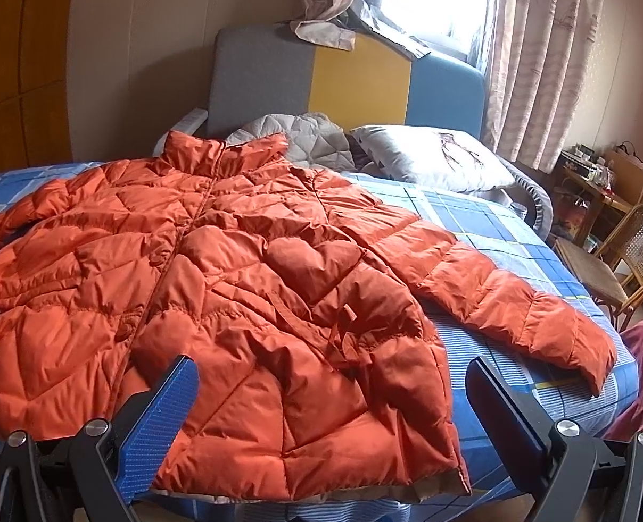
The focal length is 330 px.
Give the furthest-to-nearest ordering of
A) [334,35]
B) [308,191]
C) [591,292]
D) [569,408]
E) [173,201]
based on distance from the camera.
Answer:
[334,35], [591,292], [308,191], [173,201], [569,408]

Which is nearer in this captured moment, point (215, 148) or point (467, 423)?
point (467, 423)

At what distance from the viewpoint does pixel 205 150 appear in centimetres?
53.8

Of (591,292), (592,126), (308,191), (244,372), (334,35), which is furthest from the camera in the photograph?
(592,126)

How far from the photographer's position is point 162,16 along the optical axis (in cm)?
107.2

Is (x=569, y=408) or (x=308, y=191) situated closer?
(x=569, y=408)

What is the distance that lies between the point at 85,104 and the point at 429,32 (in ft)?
5.79

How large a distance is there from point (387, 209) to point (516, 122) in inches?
51.20

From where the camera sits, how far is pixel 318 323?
28.0 cm

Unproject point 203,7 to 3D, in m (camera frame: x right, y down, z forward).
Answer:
(-0.537, -1.138, 1.081)

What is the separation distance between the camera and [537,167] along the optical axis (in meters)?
1.40

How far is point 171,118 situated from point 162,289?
1443mm

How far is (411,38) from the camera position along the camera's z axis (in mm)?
1121

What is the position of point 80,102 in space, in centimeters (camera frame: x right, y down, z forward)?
(-127.3, -83.8, 123.4)

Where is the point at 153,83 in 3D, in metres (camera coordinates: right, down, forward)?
(-0.807, -0.850, 1.254)

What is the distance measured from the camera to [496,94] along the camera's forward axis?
119.2cm

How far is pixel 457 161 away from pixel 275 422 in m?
0.95

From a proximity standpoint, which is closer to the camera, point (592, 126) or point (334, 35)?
point (334, 35)

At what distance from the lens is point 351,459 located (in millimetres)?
170

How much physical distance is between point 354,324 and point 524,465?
0.692 feet

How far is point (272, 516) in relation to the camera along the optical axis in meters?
0.18

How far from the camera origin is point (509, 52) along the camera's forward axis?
3.525 feet

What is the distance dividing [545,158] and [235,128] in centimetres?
153.5
